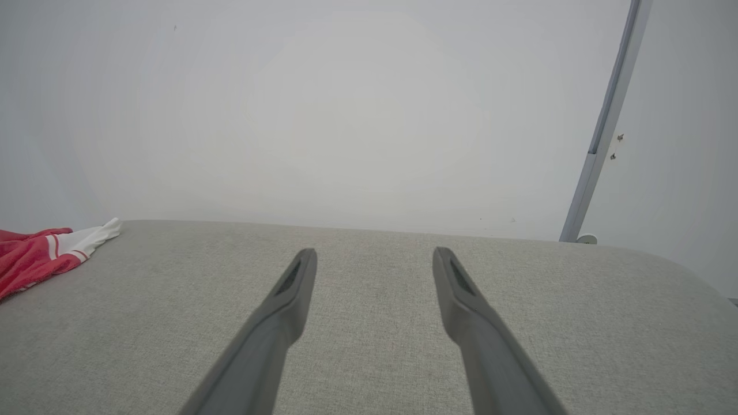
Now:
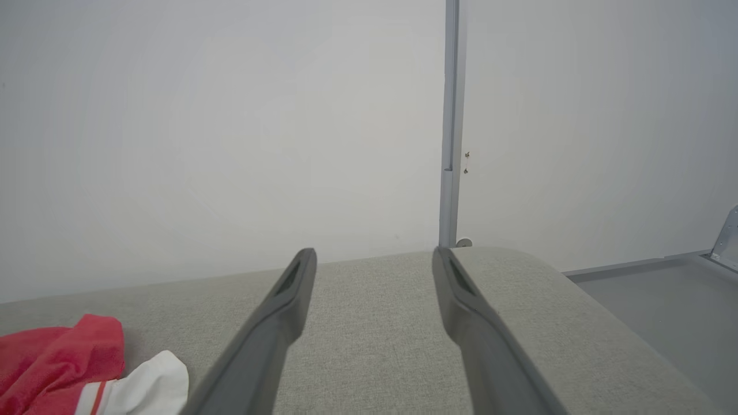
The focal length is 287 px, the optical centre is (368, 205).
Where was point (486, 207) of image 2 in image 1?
[628, 202]
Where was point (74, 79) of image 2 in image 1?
[228, 24]
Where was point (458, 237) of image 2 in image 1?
[581, 232]
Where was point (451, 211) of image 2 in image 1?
[583, 200]
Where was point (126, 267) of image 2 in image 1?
[252, 204]
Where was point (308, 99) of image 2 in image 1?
[447, 55]
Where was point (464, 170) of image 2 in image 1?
[612, 156]
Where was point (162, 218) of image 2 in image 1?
[287, 164]
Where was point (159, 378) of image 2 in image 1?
hidden
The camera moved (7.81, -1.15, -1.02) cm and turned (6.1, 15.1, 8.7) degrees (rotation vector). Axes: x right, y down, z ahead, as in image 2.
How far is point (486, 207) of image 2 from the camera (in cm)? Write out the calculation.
Match in image 1: (628, 202)
Lens distortion: too large to triangulate
Depth by eye ≈ 73.2 cm
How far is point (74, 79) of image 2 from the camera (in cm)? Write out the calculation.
Match in image 1: (228, 24)
Lens distortion: too large to triangulate
Depth by eye ≈ 46.7 cm
